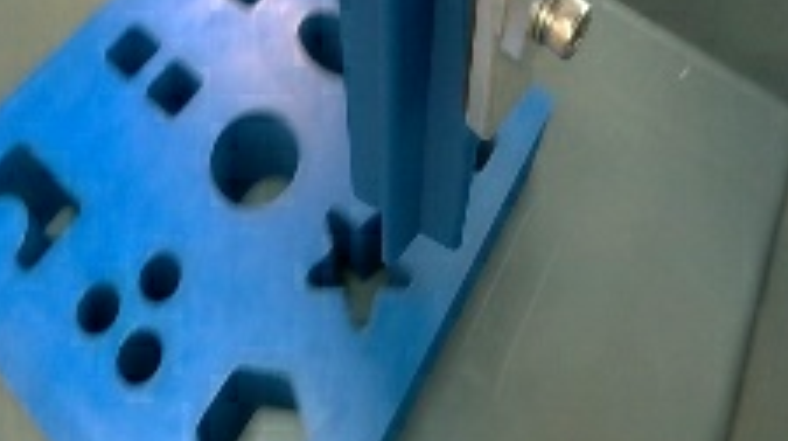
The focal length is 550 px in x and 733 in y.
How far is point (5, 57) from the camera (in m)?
0.35
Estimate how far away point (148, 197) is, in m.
0.26
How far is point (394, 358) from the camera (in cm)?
22.8
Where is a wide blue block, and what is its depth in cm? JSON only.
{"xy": [162, 236], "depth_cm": 24.8}
